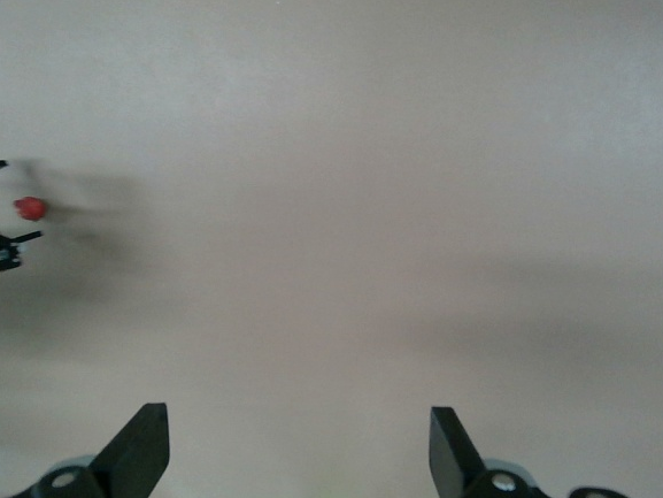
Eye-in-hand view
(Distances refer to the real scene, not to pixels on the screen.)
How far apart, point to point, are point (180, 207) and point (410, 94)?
32 cm
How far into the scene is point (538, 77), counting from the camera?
51 cm
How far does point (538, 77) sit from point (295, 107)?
28 cm
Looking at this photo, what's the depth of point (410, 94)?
52 cm
